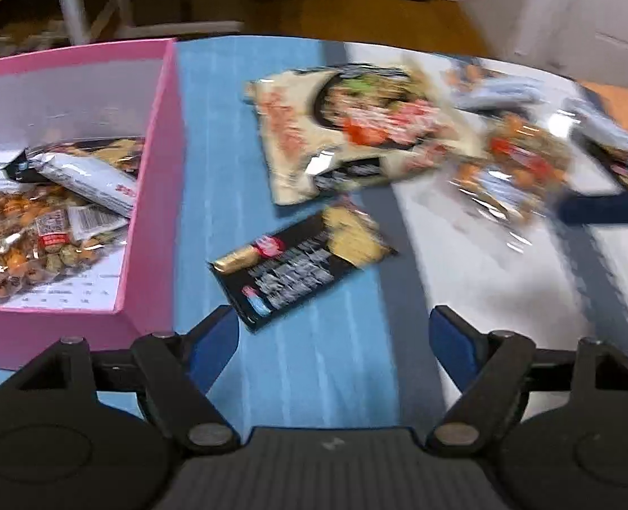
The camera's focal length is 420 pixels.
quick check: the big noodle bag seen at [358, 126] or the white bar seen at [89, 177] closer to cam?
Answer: the white bar
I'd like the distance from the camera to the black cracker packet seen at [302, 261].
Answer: 28.1 cm
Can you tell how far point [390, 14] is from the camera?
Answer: 131.8 cm
